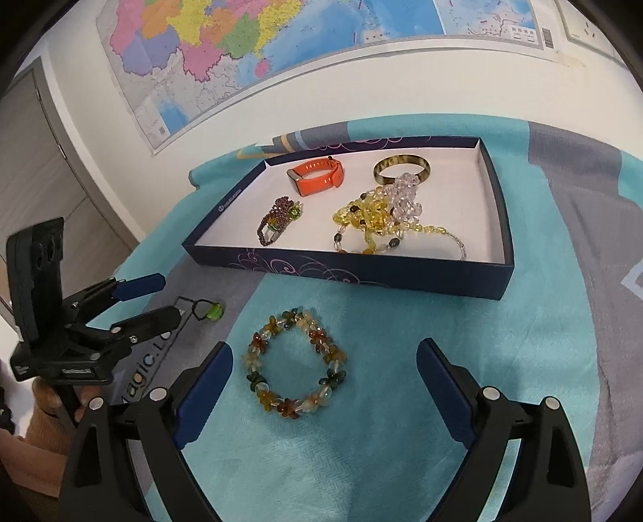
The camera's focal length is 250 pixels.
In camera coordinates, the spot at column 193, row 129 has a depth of 0.432 m.
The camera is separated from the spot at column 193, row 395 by 0.069 m.
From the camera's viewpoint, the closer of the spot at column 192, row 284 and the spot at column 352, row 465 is the spot at column 352, row 465.
